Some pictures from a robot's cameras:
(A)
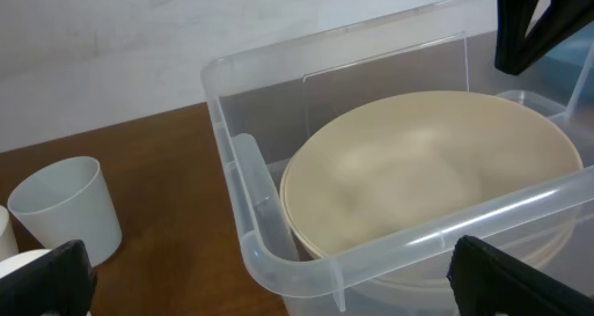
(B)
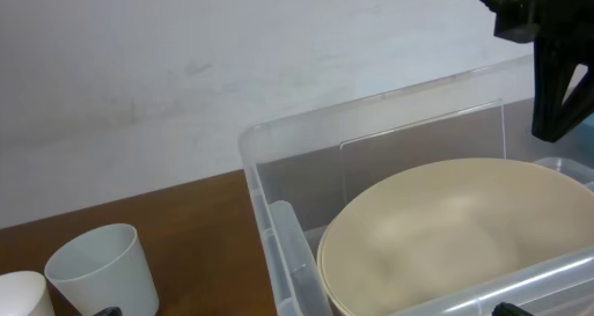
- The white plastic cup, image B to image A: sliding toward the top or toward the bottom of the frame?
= toward the top
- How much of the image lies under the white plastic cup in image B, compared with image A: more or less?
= less
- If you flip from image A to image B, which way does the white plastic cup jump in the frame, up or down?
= down
